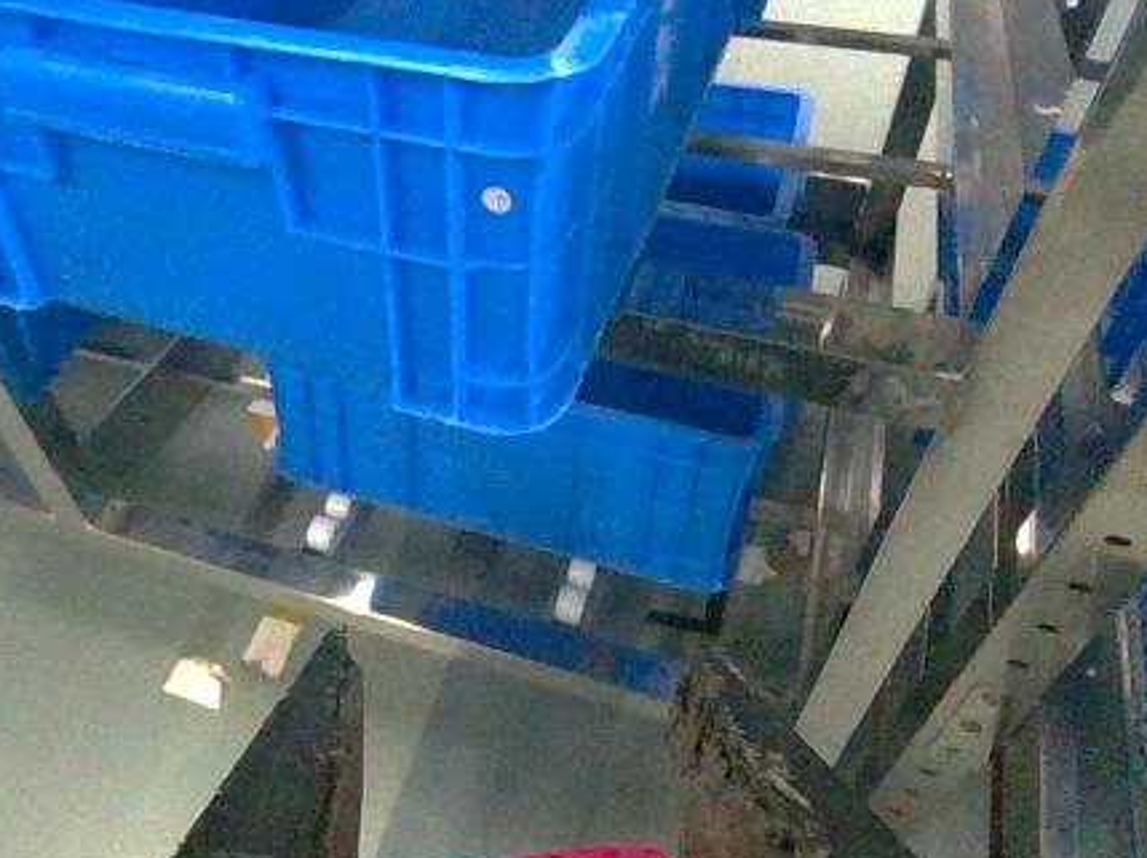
- the handle located at 84,97 aperture needed: 2.7 centimeters.
- foreground pick, the blue box located at 327,84 vs the dark blue ribbed crate located at 643,482: The blue box.
